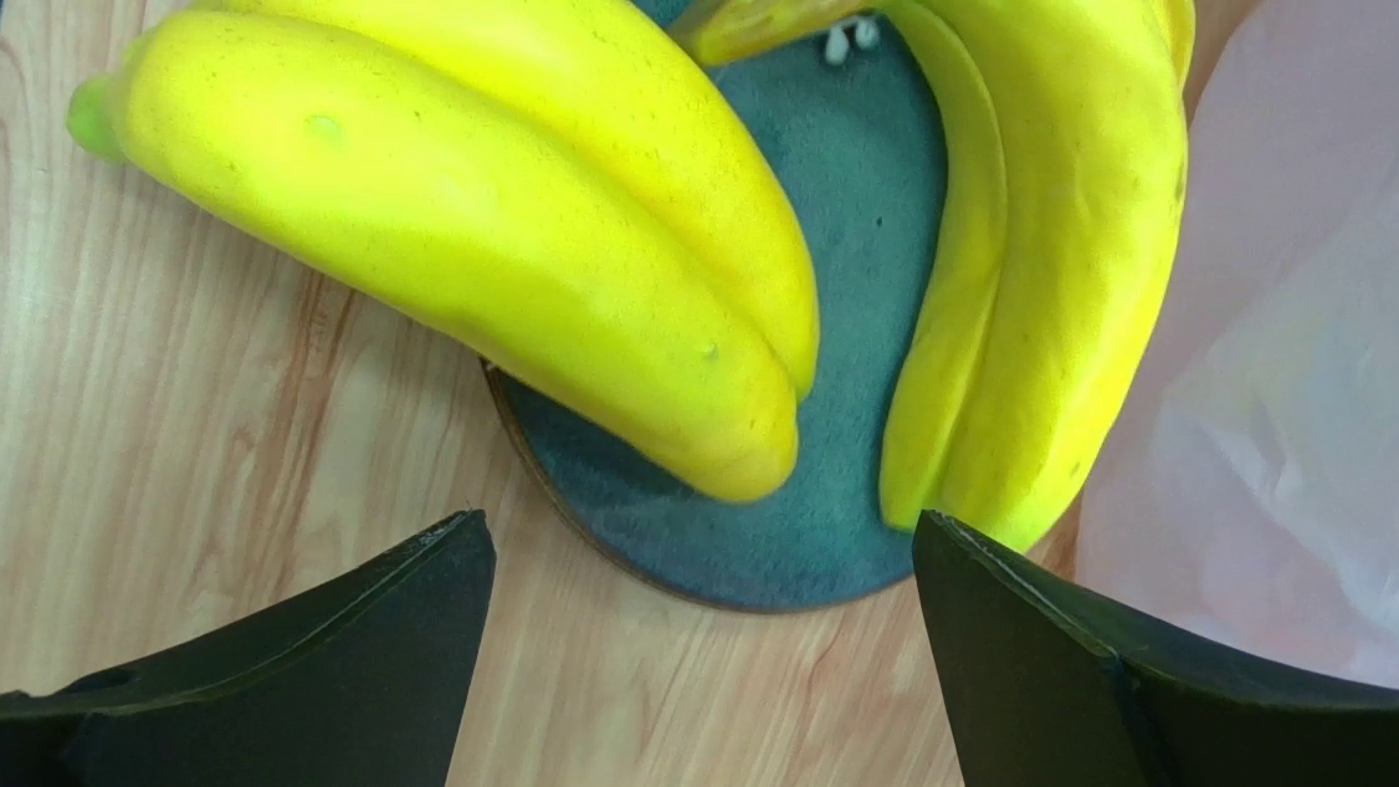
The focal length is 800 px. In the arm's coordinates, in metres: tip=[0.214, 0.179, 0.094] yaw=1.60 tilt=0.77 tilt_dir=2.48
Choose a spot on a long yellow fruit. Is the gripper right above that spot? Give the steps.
Long yellow fruit: pixel (354, 157)
Where the gripper would land: (584, 455)
Gap right in the picture ≈ -0.051 m
Gap up in the picture ≈ 0.067 m
Picture right, in the arm's axes = (cos(yaw), sin(yaw)) = (cos(1.60), sin(1.60)) = (-0.029, 1.000)
Picture up, in the arm's axes = (-sin(yaw), cos(yaw)) = (-1.000, -0.029)
Move = gap right × picture right + gap up × picture up = -0.051 × (-0.029, 1.000) + 0.067 × (-1.000, -0.029) = (-0.066, -0.053) m
Target = tip + move = (0.214, 0.179) + (-0.066, -0.053) = (0.148, 0.126) m
Distance to move = √((-0.066)² + (-0.053)²) = 0.085 m
Lined up (within 0.02 m)? 0.085 ≥ 0.02, so no
